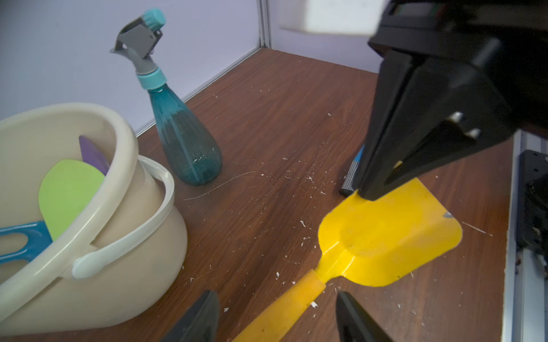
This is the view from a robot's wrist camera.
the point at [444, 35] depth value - 8 cm
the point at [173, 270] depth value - 26 cm
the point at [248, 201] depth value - 34 cm
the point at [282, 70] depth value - 59 cm
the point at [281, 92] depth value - 52 cm
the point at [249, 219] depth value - 32 cm
